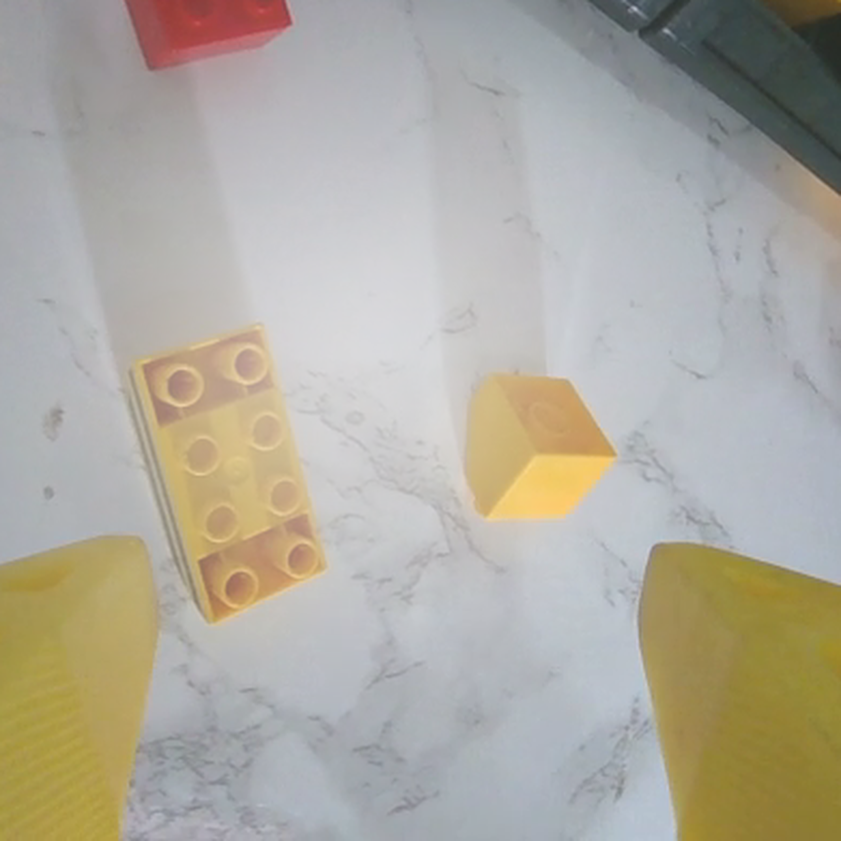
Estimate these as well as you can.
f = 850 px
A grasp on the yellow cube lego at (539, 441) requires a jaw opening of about 4.2cm.
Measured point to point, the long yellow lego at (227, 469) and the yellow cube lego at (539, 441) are 8.6cm apart.
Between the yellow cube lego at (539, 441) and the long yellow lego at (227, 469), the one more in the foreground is the long yellow lego.
